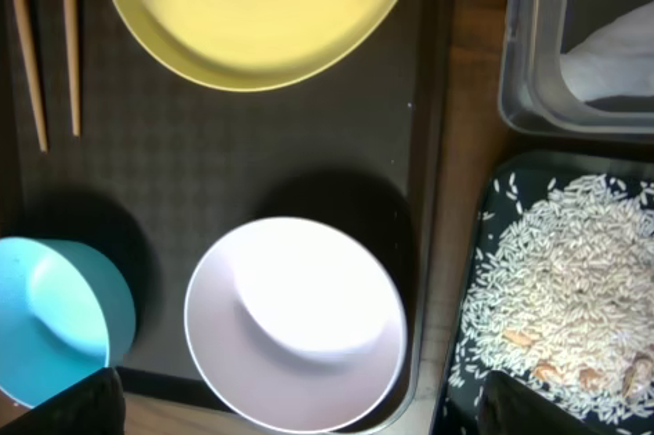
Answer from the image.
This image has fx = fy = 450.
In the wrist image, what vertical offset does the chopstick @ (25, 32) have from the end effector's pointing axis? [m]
0.078 up
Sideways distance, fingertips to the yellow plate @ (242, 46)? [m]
0.032 left
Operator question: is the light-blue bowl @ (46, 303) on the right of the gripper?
nope
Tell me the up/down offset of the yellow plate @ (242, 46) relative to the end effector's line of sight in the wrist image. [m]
0.069 up
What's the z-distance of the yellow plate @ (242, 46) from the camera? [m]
0.260
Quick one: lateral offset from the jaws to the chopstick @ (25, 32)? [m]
0.182 left
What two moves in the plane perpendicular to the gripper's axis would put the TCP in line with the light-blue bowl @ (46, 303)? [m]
0.191 left, then 0.109 down
